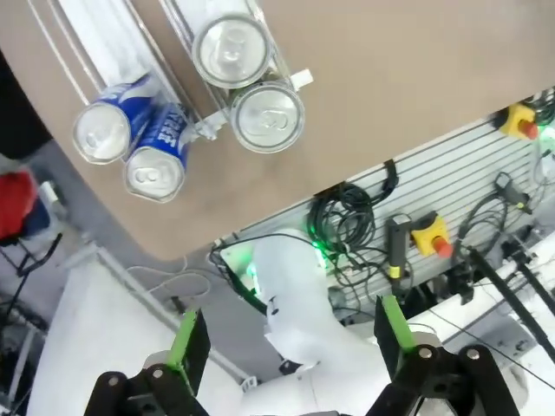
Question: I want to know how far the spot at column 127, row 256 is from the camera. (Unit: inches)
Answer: 62.6 in

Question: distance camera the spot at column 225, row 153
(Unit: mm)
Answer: 395 mm

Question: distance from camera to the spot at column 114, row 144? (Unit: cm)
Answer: 22.0 cm

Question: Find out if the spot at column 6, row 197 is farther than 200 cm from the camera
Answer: nope

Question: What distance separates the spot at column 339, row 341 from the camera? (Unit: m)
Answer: 0.444 m

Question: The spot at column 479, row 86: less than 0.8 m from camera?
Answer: yep

